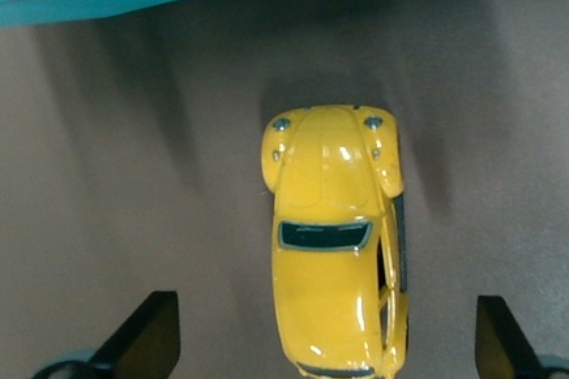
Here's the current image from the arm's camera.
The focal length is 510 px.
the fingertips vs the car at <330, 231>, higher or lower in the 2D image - lower
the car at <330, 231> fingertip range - 3.2 centimetres
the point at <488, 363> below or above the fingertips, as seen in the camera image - below
